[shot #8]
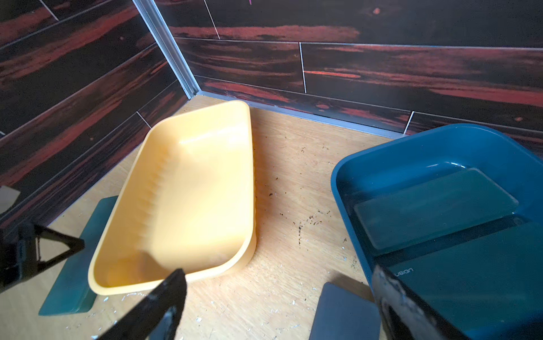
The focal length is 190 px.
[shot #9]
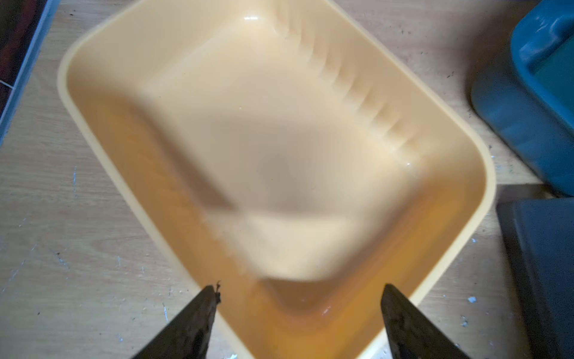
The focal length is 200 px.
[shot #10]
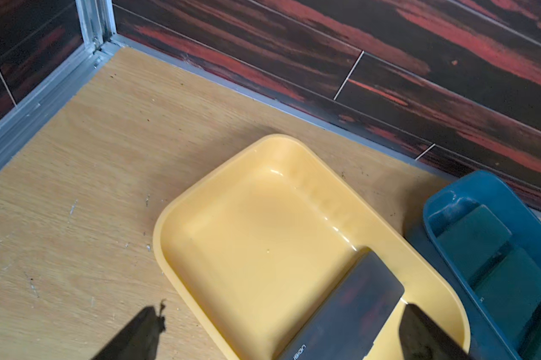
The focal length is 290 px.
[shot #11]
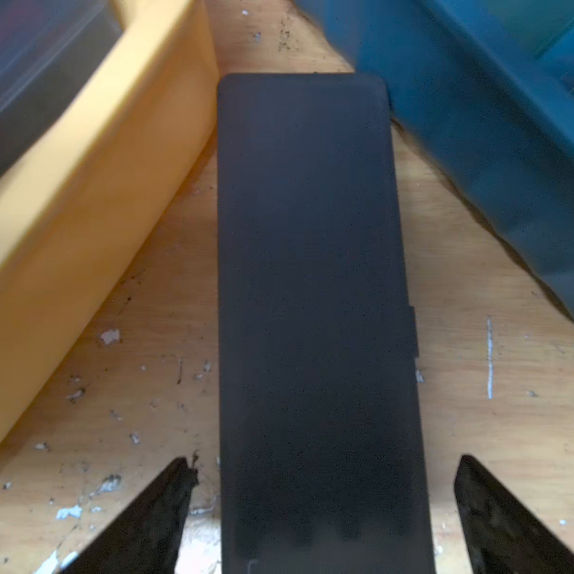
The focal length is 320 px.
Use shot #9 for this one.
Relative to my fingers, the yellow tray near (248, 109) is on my left.
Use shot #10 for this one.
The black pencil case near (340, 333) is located 29.9 centimetres from the end effector's fingertips.
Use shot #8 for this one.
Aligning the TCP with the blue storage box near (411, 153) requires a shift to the right.
